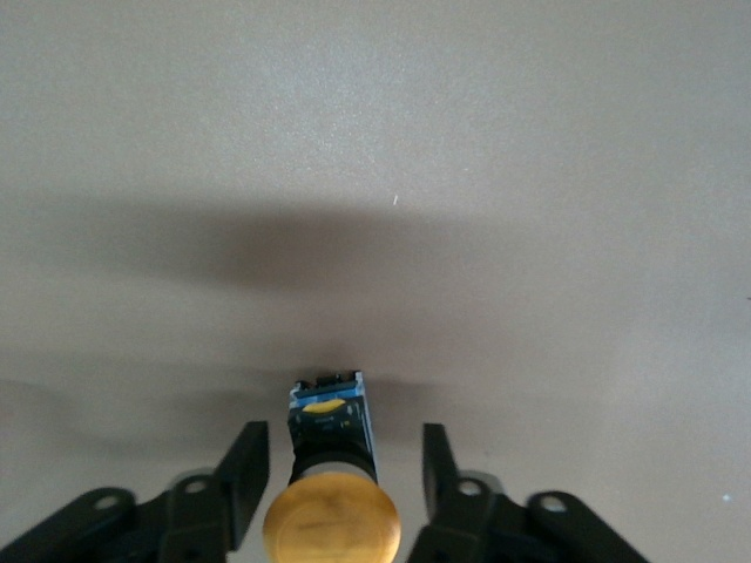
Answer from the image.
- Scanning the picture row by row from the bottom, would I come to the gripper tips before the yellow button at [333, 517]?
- No.
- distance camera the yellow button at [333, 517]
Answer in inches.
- The camera sees the yellow button at [333, 517] at a depth of 4.7 in.
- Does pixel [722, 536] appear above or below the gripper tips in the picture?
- Pixel [722, 536] appears below the gripper tips in the picture.
